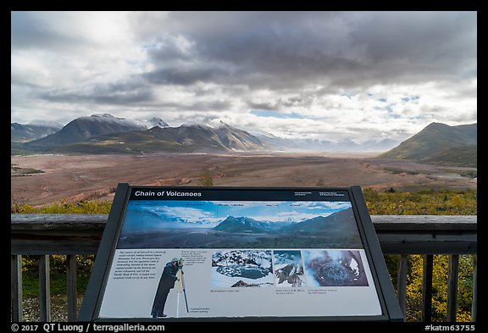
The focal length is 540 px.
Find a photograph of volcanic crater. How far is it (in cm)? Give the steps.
Pixel: (335, 268)
Endpoints: (305, 264), (365, 272)
Size in pixels = √((365 - 305)² + (272 - 264)²) = 61 px
Actual size ≈ 21.0 cm
Distance from the camera = focal length × actual size / size in pixels = 540 × 21.0 / 61 = 185.9 cm
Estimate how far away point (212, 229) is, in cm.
196.4
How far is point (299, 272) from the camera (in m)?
1.86
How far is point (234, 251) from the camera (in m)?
1.91
